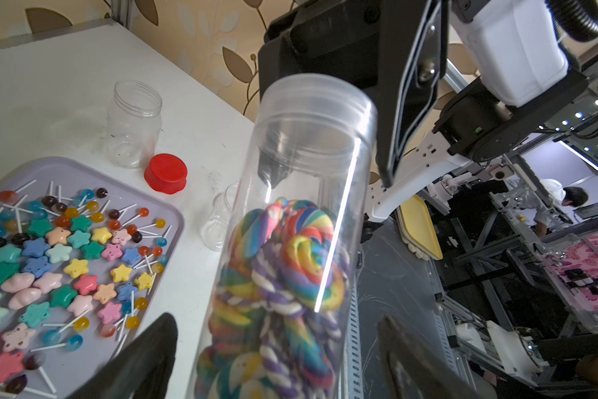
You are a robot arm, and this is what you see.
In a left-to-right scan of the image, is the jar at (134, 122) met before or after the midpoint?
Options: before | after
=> before
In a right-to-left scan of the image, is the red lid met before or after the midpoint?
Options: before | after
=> after
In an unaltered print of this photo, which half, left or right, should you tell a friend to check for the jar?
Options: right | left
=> left
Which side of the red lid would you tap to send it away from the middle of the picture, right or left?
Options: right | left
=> right
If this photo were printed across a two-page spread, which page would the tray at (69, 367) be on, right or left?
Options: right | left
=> left
